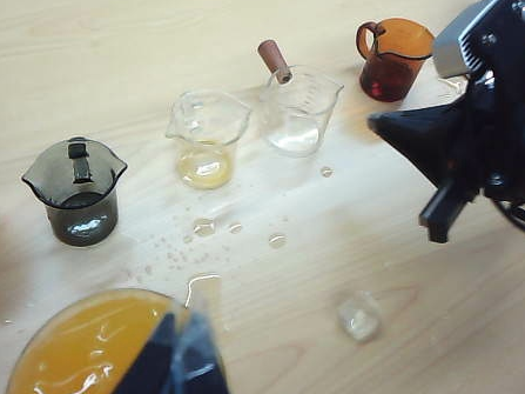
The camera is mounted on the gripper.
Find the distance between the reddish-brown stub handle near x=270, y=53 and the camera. 497 mm
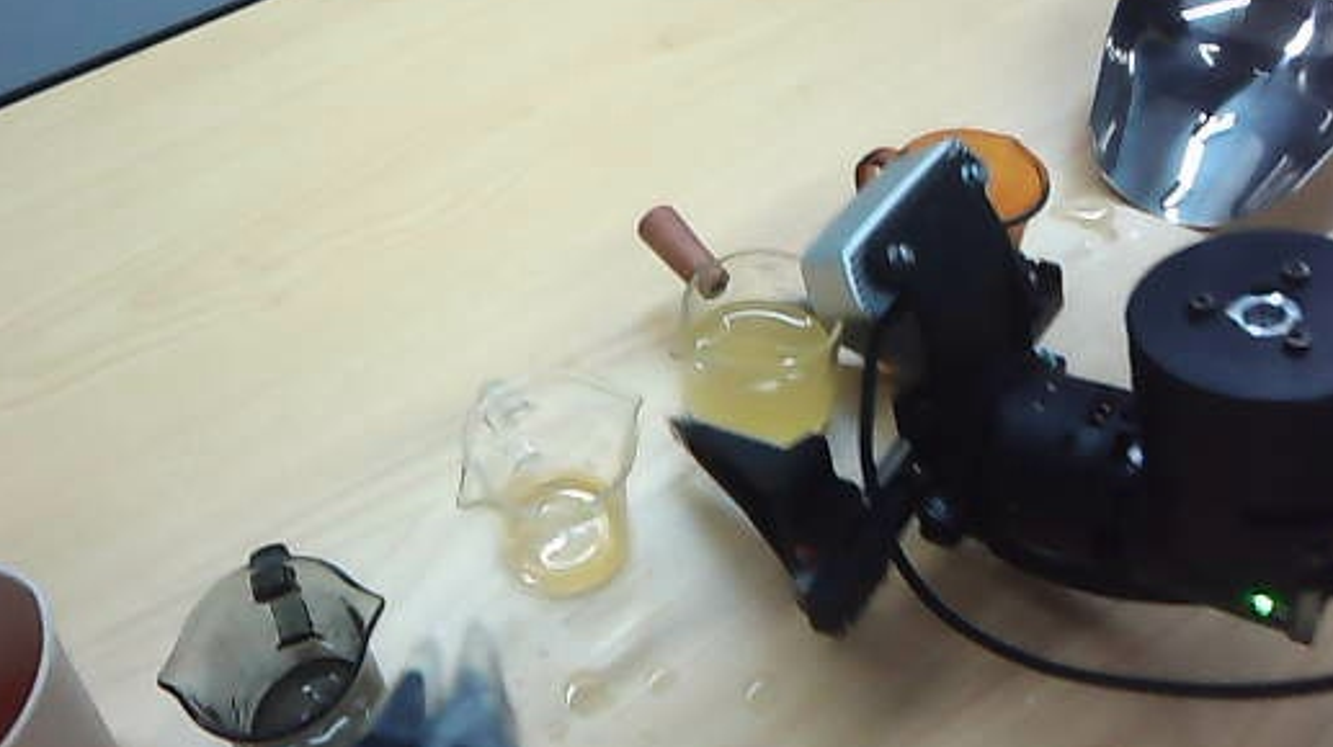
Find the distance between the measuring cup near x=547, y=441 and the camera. 471 mm
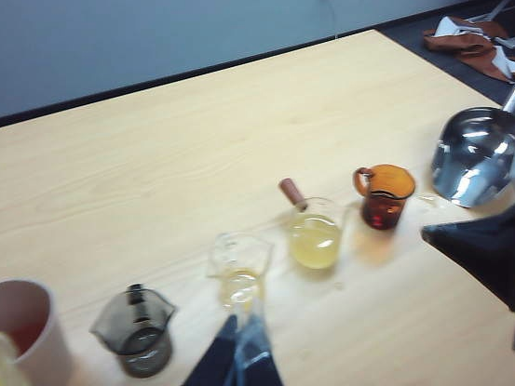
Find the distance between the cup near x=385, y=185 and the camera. 510 mm
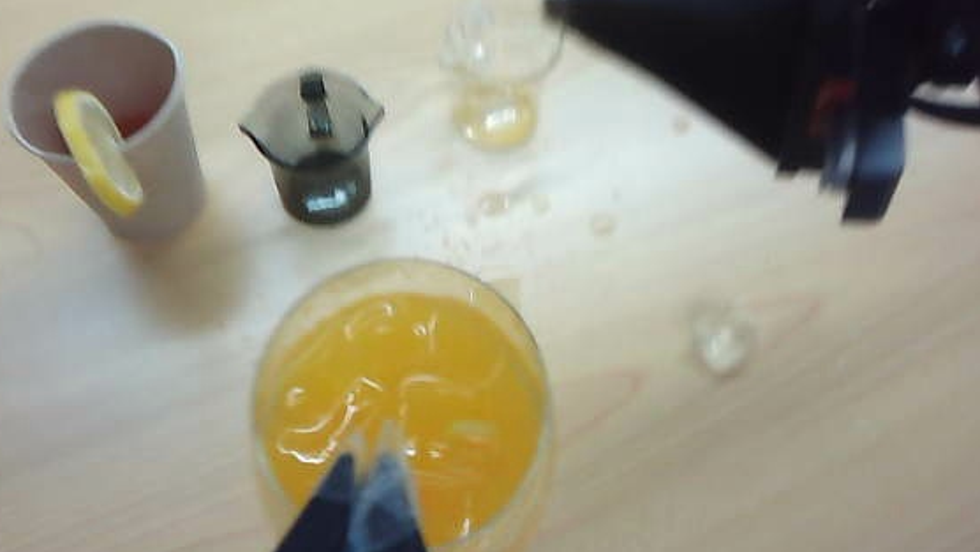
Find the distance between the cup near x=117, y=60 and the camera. 382 mm
